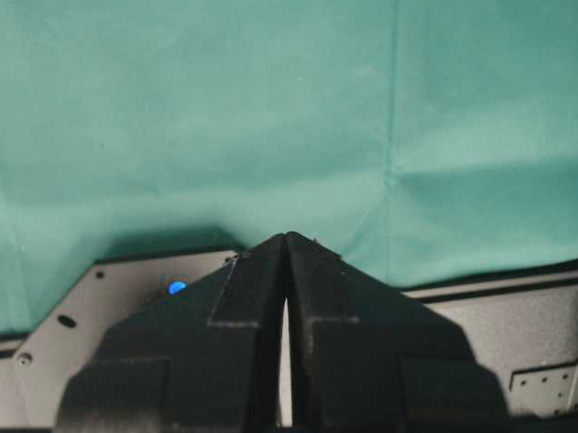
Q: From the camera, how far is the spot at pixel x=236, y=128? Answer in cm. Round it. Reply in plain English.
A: The depth of the spot at pixel x=236, y=128 is 36 centimeters.
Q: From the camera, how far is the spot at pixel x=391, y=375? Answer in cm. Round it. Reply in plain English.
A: The depth of the spot at pixel x=391, y=375 is 8 centimeters.
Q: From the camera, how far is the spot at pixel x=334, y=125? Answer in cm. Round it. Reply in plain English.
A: The depth of the spot at pixel x=334, y=125 is 37 centimeters.
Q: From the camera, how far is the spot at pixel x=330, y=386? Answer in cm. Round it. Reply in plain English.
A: The depth of the spot at pixel x=330, y=386 is 8 centimeters.
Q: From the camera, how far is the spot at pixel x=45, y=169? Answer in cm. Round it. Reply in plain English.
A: The depth of the spot at pixel x=45, y=169 is 36 centimeters.
